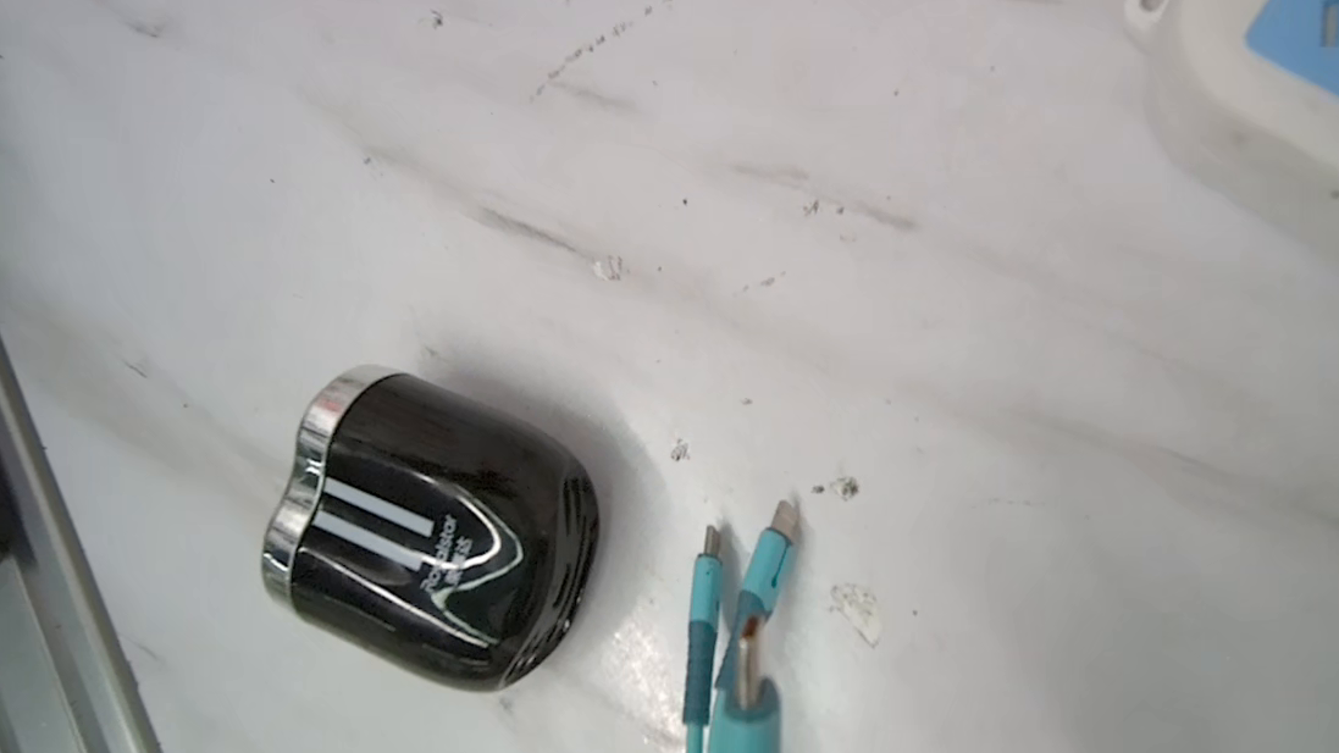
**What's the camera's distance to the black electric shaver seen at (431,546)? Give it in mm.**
approx. 165 millimeters

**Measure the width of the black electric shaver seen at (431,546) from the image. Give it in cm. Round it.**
approx. 7 centimeters

